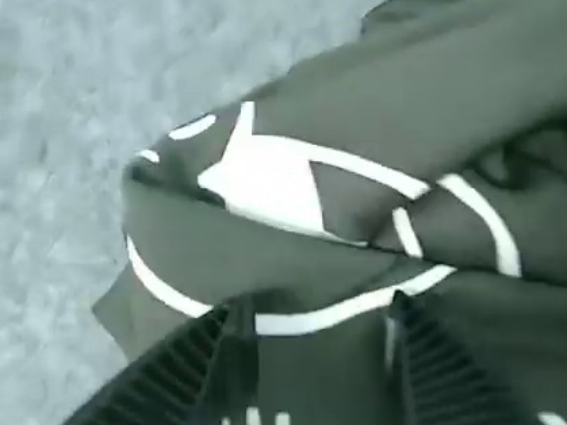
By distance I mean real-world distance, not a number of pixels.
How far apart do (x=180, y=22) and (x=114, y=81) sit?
3.0 cm

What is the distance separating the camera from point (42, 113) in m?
0.20

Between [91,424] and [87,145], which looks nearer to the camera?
[91,424]

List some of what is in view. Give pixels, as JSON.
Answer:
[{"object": "dark grey shirt", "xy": [429, 156]}]

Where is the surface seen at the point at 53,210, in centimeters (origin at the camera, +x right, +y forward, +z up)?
(-7.5, 20.1, 0.1)

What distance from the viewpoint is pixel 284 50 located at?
0.657ft

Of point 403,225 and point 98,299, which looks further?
point 98,299

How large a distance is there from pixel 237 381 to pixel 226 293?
0.02 meters

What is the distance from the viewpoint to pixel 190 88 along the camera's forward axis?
0.20 metres

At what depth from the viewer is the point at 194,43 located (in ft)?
0.67

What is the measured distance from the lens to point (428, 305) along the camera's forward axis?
124mm

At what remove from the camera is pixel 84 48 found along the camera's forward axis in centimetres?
20.6

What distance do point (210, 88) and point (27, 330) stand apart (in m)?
0.10

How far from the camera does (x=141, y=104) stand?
20.2 cm

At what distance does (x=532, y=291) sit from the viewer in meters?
0.12

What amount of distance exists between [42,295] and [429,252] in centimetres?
12.9

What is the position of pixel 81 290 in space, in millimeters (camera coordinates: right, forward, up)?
(-65, 197, -25)

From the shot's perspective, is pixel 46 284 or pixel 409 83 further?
pixel 46 284
